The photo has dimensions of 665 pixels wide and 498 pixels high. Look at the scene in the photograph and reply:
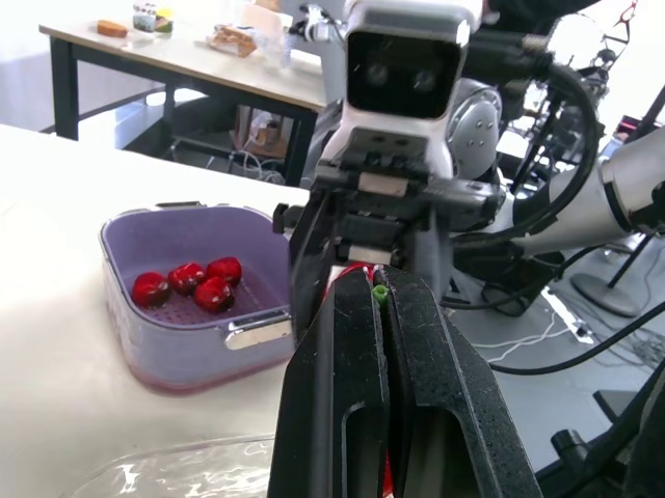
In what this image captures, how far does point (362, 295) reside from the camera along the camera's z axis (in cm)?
7.6

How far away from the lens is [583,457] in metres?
0.509

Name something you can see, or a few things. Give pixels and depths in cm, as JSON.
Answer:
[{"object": "colander", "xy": [177, 341], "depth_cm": 25.3}]

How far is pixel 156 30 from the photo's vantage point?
1.257m

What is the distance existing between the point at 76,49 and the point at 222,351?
107.7cm

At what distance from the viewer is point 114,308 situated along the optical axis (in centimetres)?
28.5

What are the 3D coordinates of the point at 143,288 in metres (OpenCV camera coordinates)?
(-0.152, 0.032, 0.322)

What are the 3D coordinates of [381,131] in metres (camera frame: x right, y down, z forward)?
(0.019, -0.048, 0.166)

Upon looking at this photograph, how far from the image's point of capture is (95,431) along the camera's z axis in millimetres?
247

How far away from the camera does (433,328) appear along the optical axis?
2.69 inches

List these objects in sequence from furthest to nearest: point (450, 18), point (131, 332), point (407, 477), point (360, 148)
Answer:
point (131, 332), point (360, 148), point (450, 18), point (407, 477)

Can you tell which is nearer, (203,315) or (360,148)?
(360,148)

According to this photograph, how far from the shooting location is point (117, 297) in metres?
0.257

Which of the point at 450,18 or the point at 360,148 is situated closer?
the point at 450,18

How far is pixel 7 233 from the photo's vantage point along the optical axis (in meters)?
0.370

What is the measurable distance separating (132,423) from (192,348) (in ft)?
0.201

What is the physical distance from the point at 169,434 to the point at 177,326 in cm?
7.3

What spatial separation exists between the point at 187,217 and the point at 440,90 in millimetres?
284
